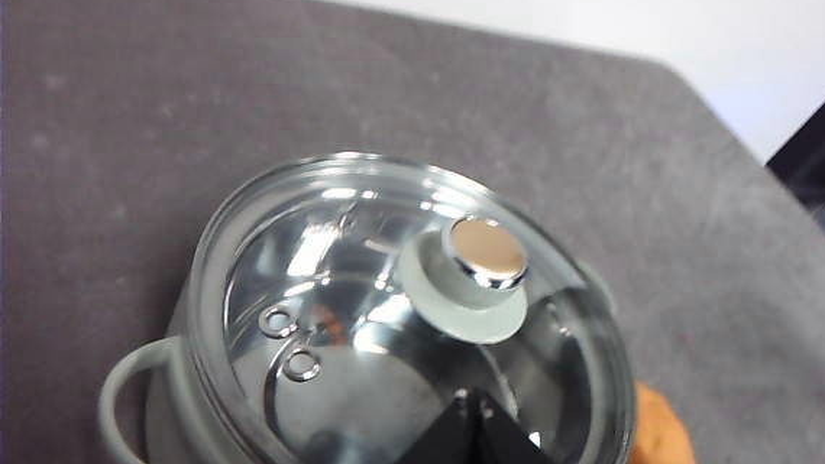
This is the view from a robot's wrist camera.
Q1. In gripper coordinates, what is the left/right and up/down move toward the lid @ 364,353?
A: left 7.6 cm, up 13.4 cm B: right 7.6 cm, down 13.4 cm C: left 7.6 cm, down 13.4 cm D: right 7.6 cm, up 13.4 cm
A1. C

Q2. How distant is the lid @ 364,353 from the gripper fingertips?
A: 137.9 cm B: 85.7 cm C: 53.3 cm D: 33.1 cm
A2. D

